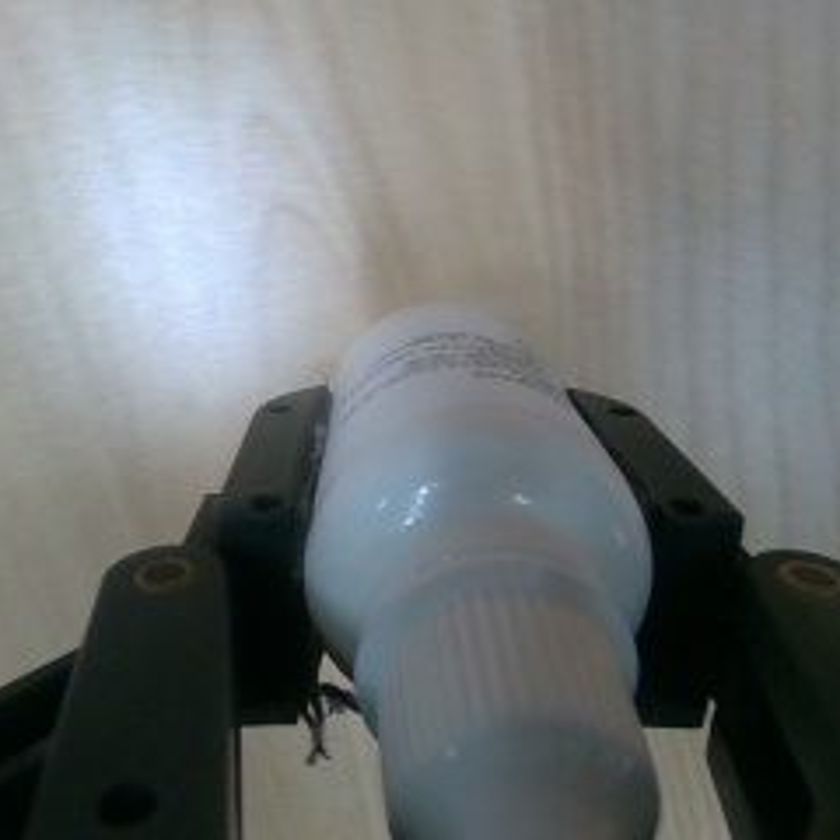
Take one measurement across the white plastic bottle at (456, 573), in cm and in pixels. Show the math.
Real span ≈ 3.3 cm
Endpoints: (306, 578), (648, 568)
Apparent span = sqrt((648 - 306)^2 + (578 - 568)^2) = 342 px
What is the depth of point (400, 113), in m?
0.127
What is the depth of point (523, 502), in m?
0.070
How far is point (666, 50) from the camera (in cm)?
12.2
